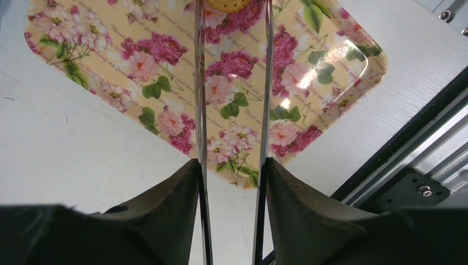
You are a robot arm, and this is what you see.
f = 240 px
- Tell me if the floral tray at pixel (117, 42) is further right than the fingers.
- no
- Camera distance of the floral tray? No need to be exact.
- 24 centimetres
